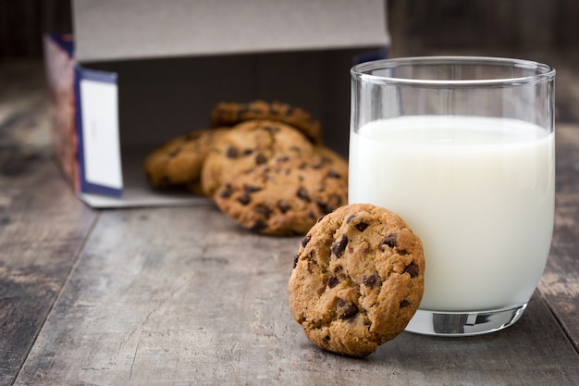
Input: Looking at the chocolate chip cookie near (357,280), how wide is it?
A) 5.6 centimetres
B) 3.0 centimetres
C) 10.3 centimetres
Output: A
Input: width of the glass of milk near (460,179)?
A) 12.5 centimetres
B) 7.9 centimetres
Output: B
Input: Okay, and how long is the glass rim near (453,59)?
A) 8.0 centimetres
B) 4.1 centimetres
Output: A
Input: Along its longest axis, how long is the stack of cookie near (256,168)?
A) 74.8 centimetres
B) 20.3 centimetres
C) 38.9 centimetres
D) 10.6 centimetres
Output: D
